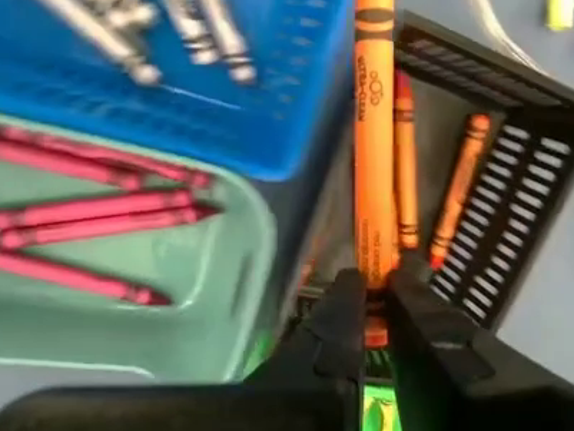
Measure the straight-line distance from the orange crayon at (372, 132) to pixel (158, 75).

0.127 m

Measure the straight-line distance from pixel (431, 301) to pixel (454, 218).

0.173 m

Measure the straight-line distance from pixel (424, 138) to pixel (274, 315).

0.117 m

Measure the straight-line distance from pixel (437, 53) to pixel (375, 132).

0.103 m

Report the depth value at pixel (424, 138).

0.234 m

